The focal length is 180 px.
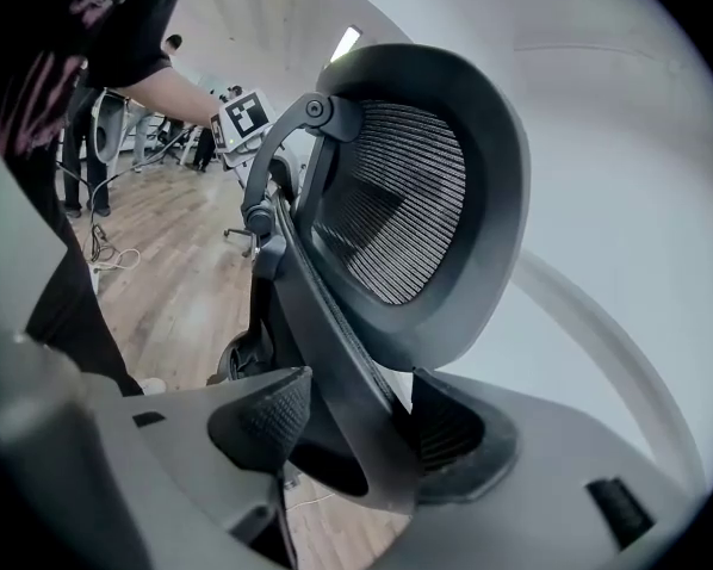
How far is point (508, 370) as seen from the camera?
0.725m

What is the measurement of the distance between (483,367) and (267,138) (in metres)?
1.237

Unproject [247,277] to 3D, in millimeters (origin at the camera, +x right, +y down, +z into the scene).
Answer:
(-985, -68, 1491)

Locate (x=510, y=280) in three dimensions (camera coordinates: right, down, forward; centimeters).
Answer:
(90.9, -2.3, 86.3)

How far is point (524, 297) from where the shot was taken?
0.780 m

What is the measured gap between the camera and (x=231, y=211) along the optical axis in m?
2.125

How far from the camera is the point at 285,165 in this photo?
0.874 ft

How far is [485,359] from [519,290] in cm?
43.9

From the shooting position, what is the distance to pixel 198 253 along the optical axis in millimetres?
1269

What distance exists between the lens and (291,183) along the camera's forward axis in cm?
28.4

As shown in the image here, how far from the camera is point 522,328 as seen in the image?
740mm

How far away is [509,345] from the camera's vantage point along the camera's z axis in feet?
2.513

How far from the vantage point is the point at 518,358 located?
0.709 meters

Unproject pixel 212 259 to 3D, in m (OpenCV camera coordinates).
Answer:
(-1.269, -0.223, 1.348)
